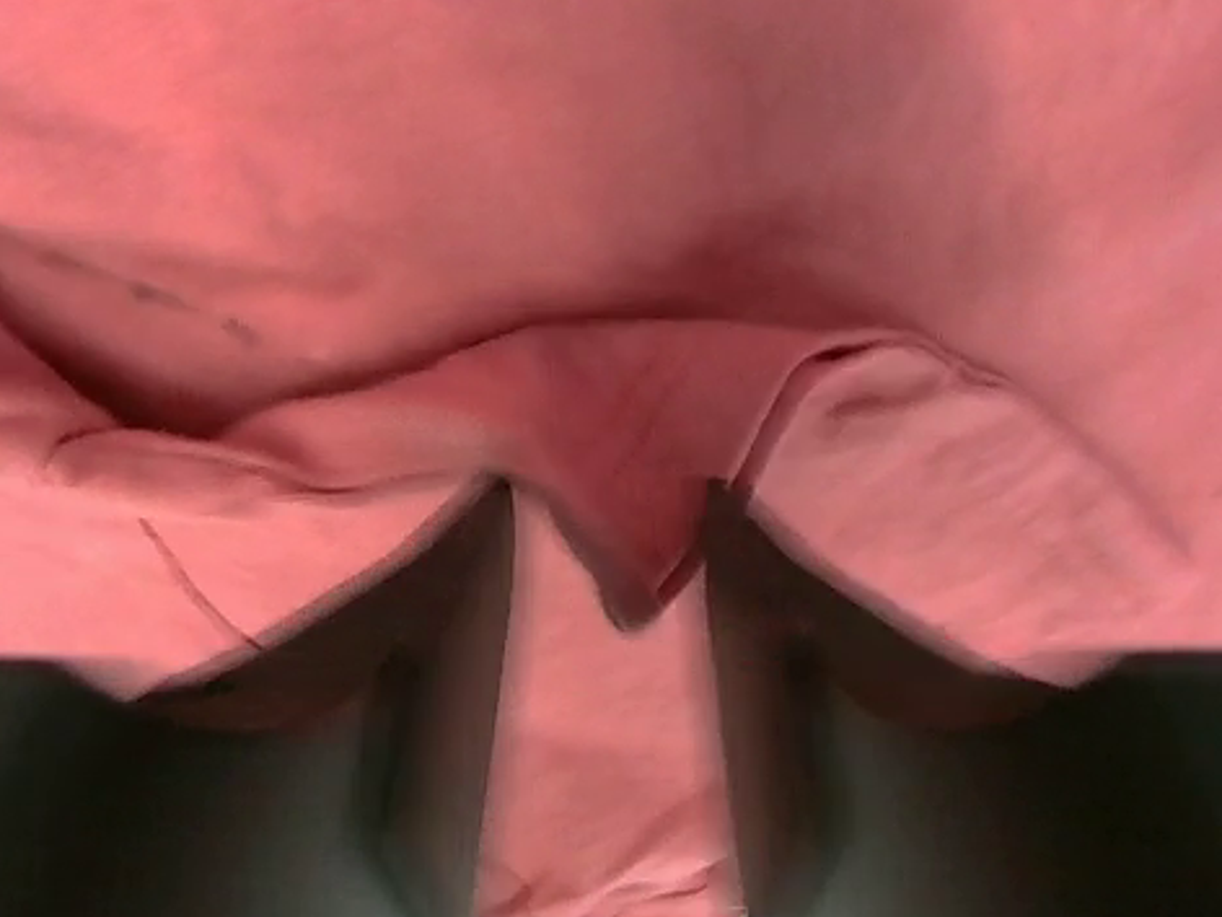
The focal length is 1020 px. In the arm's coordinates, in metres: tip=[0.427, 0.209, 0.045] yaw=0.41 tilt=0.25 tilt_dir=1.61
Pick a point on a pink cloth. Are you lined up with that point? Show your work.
Pink cloth: pixel (904, 128)
Spot straight below the gripper: (596, 410)
Offset right in the image ≈ 0.049 m
Offset up in the image ≈ 0.039 m
Image right, in the arm's axes = (cos(yaw), sin(yaw)) = (cos(0.41), sin(0.41)) = (0.917, 0.399)
Image up, in the arm's axes = (-sin(yaw), cos(yaw)) = (-0.399, 0.917)
Move = offset right × image right + offset up × image up = 0.049 × (0.917, 0.399) + 0.039 × (-0.399, 0.917) = (0.029, 0.055) m
Target = tip + move = (0.427, 0.209) + (0.029, 0.055) = (0.456, 0.264) m
Distance to move = √(0.029² + 0.055²) = 0.062 m
Lined up (within 0.02 m)? 0.062 ≥ 0.02, so no
